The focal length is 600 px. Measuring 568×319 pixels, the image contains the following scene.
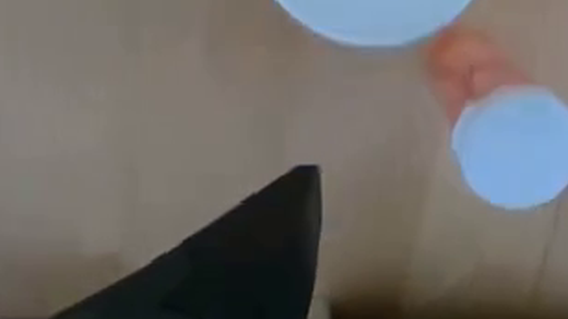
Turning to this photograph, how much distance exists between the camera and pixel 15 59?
18.4cm

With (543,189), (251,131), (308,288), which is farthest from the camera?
(251,131)

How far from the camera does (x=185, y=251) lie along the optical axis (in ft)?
0.248

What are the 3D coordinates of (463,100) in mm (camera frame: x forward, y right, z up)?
(127, 40, 13)

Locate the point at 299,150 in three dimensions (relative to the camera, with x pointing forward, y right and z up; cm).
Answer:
(18.8, 0.6, 0.3)

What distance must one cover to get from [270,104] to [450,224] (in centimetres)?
7.1

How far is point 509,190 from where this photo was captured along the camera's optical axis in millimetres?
117

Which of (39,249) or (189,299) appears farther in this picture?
(39,249)

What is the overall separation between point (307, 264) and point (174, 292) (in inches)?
1.17

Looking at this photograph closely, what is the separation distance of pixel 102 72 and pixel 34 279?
7.6cm

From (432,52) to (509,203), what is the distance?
66mm

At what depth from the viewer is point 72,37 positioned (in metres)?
0.179

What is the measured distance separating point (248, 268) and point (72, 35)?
5.11 inches

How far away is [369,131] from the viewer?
183 mm

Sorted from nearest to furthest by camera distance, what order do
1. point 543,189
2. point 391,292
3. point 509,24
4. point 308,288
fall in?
point 308,288 → point 543,189 → point 509,24 → point 391,292

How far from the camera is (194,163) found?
0.193 m

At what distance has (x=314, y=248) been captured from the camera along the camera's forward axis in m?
0.100

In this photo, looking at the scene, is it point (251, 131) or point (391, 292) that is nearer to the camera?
point (251, 131)

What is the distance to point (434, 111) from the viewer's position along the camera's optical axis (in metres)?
0.179

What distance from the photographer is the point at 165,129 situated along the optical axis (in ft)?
0.620

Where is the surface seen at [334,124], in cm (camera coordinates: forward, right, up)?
(18.3, 1.6, 1.1)

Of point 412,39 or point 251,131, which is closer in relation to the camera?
point 412,39

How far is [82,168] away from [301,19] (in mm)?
115
